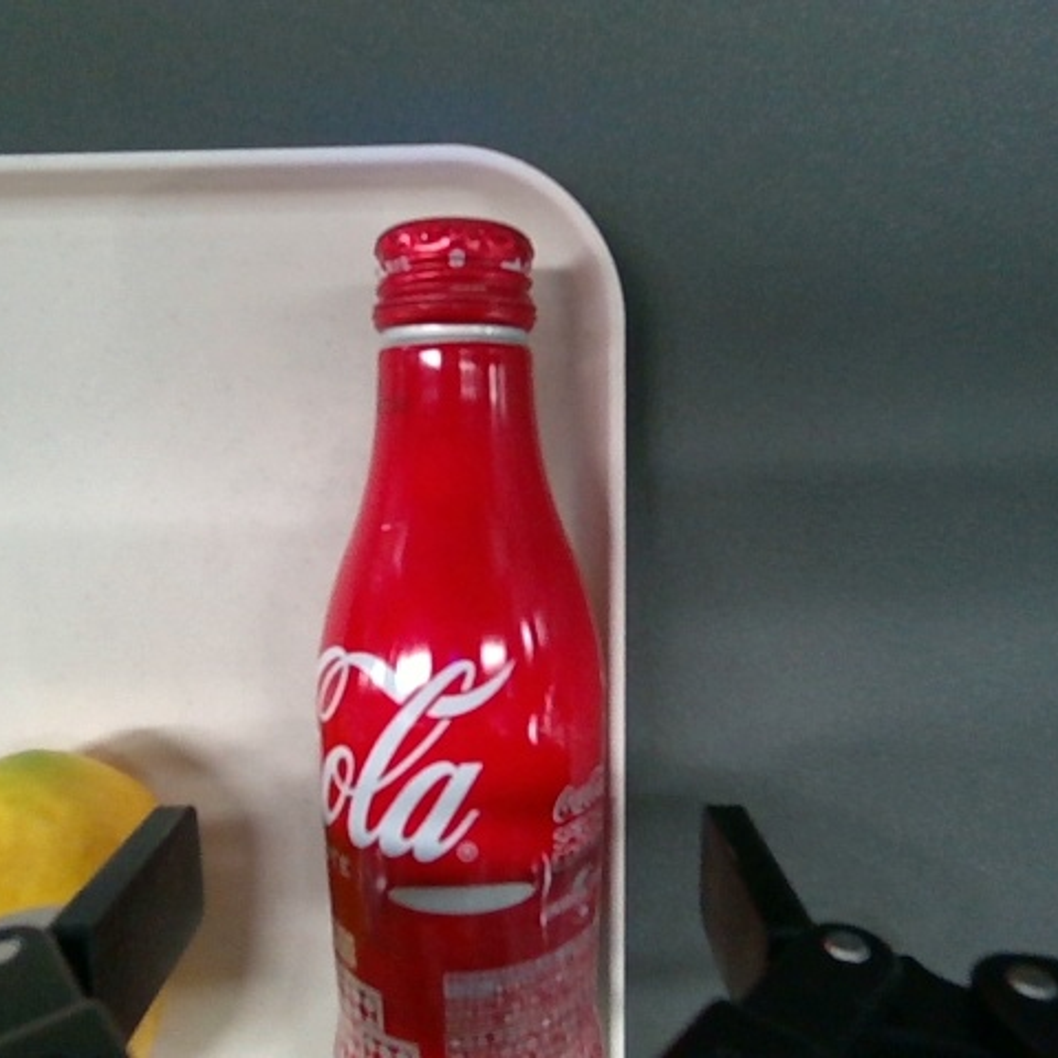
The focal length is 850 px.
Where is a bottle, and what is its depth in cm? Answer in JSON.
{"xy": [463, 726], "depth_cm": 13.2}
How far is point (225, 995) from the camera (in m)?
0.20
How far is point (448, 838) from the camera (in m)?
0.13
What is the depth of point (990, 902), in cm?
19.3
